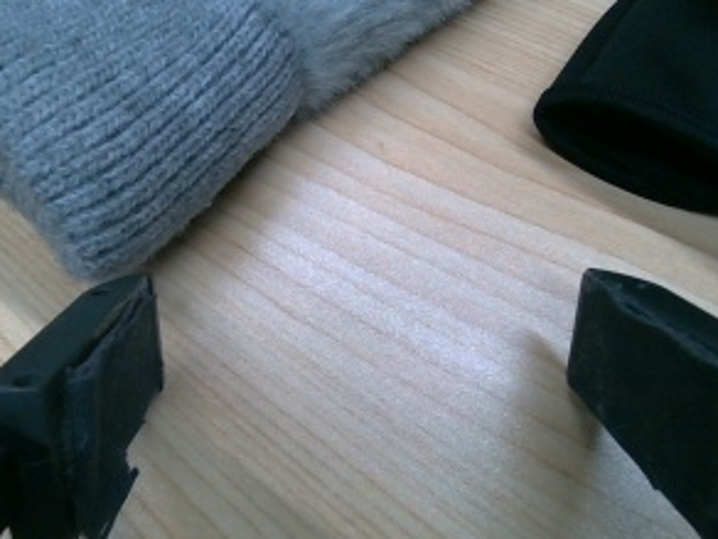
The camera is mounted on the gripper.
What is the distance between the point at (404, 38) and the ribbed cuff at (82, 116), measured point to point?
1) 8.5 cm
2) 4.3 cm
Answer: 1
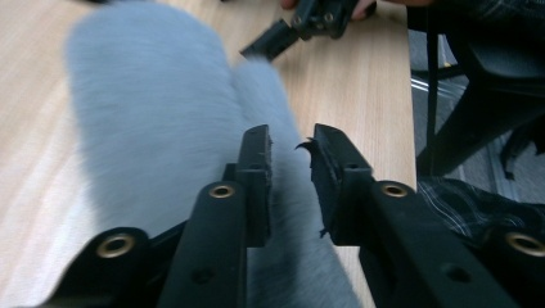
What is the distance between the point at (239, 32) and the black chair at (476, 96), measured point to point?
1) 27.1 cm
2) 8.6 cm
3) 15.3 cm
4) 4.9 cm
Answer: 1
